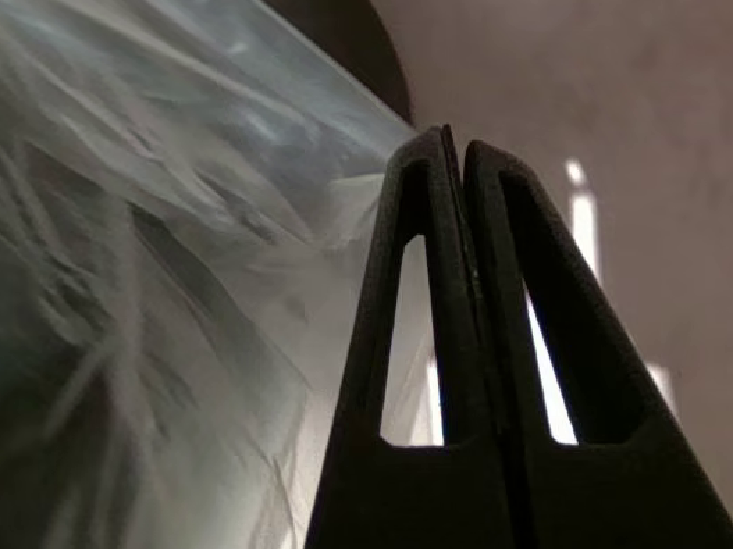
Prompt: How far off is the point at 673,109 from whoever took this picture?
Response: 31 cm.

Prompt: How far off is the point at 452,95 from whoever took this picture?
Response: 33 cm.

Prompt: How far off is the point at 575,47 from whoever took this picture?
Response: 31 cm.

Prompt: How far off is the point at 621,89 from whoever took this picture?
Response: 31 cm.

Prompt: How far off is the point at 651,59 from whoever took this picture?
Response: 30 cm.

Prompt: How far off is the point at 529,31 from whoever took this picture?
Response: 31 cm.

